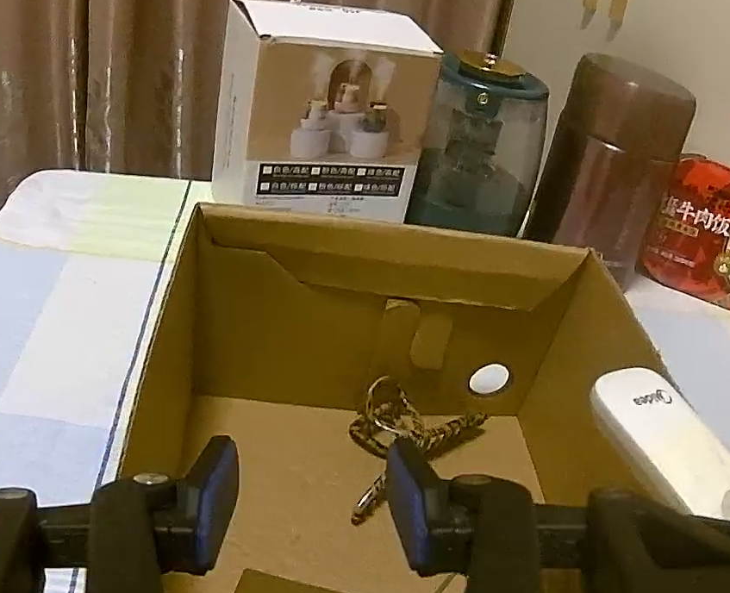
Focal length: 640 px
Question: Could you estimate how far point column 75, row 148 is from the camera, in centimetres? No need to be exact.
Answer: Estimated at 132cm.

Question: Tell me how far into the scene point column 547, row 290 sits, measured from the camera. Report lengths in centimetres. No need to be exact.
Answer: Close to 34cm.

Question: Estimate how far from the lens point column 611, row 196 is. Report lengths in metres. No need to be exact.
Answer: 0.50m from the camera.

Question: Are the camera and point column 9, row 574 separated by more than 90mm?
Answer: no

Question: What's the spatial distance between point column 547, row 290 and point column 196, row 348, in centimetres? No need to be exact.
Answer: Best guess: 20cm.

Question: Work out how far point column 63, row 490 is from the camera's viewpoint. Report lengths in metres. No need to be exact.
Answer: Maybe 0.29m.

